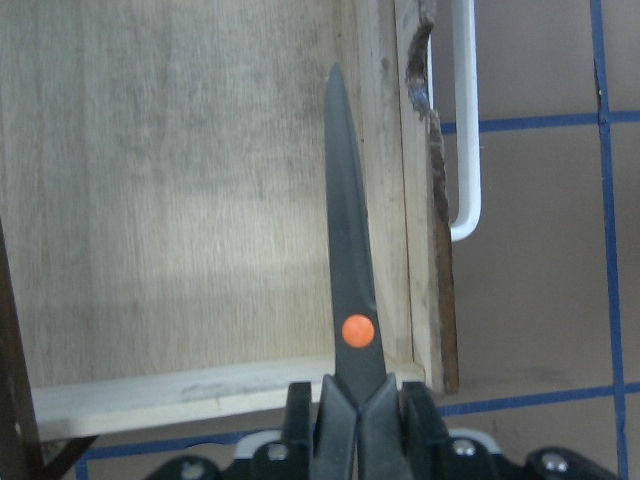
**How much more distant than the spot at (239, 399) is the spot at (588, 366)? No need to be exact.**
About 188 mm

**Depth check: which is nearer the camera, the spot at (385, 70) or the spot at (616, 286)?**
The spot at (385, 70)

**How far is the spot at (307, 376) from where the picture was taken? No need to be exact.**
About 248 mm

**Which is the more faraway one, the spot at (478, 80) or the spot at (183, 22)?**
The spot at (478, 80)

